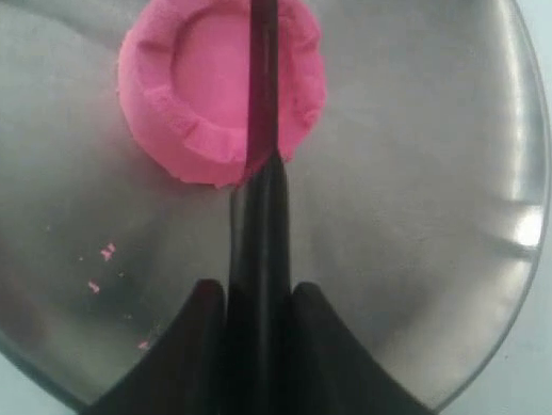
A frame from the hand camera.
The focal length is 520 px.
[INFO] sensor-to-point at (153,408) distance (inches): 2.8
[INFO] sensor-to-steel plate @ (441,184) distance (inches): 8.8
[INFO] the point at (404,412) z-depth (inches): 2.9
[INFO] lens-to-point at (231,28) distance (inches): 6.1
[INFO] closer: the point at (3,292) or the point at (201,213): point at (3,292)
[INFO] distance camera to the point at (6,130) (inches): 6.1
